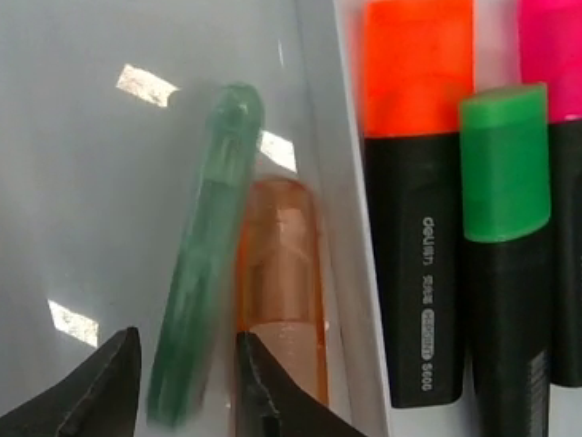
Operator: Give me the range from the camera to pixel (438,240).
A) 16.0 centimeters
B) 9.2 centimeters
C) 48.5 centimeters
D) 27.9 centimeters
Robot: A
Operator: What's the range from the camera to pixel (506,158)?
A) 28.3 centimeters
B) 14.9 centimeters
C) 7.8 centimeters
Robot: B
Operator: Out of pixel (58,366) and pixel (334,53), which one is the farther away?
A) pixel (58,366)
B) pixel (334,53)
Robot: A
Operator: What is the depth value of pixel (420,145)?
A) 9.2 centimeters
B) 15.5 centimeters
Robot: B
Operator: How far does the camera sit from pixel (116,251)?
A) 16.6 centimeters
B) 10.2 centimeters
Robot: A
